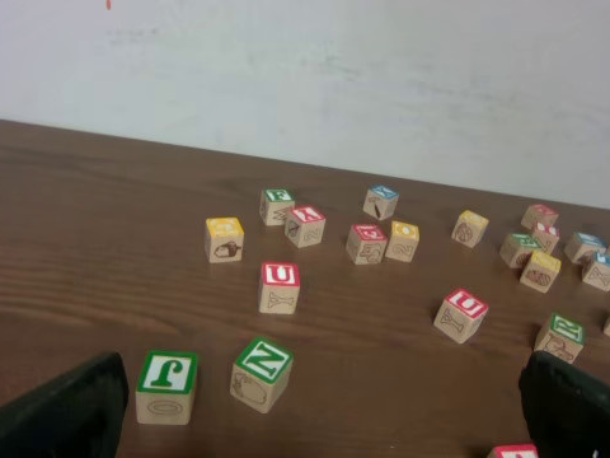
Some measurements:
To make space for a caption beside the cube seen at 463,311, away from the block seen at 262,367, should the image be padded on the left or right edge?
right

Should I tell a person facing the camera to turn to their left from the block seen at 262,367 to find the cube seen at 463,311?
yes

